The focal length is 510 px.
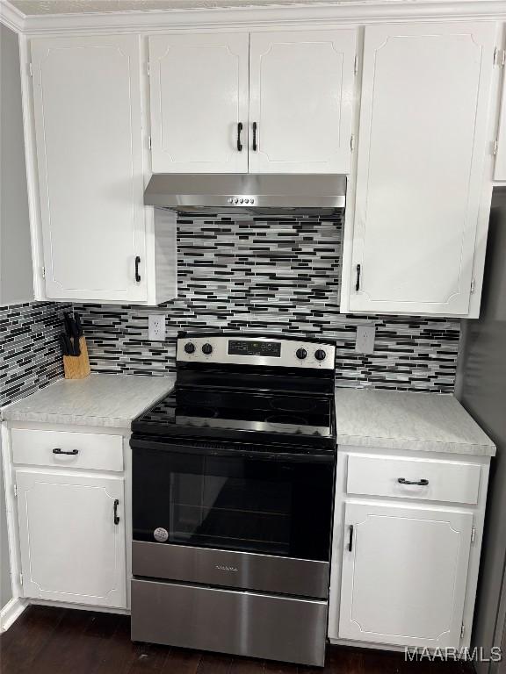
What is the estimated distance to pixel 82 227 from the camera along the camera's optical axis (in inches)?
82.3

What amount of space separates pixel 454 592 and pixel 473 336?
0.97 metres

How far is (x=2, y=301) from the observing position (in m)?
1.95

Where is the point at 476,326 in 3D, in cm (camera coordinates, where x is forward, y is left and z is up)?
(208, -91, 4)

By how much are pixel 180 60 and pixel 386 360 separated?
1497mm

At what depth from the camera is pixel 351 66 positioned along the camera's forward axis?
184cm

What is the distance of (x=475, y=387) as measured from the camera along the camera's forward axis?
2.03 m

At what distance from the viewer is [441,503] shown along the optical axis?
1817 mm

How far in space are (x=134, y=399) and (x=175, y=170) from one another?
3.09ft

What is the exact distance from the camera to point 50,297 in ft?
7.11

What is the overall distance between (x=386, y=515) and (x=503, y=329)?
2.57 ft

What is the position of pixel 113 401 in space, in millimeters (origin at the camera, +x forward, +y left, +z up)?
(2111, 575, -266)

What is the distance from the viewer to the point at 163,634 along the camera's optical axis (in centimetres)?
194

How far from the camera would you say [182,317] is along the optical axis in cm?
244

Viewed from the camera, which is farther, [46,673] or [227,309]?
[227,309]

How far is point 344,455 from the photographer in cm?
184

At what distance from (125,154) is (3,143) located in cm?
44

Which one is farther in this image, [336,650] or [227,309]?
[227,309]

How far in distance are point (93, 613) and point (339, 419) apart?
1328 millimetres

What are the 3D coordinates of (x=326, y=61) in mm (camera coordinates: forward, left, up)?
(1848, -265, 995)
